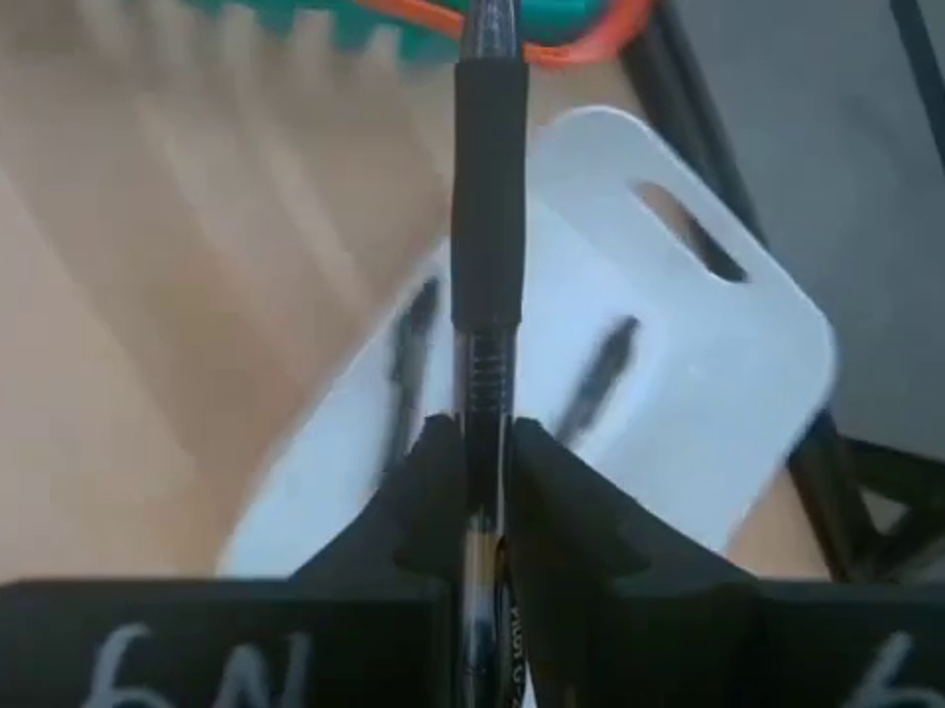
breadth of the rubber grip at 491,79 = 1.0 cm
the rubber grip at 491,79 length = 3.7 cm
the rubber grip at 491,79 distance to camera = 8.8 cm
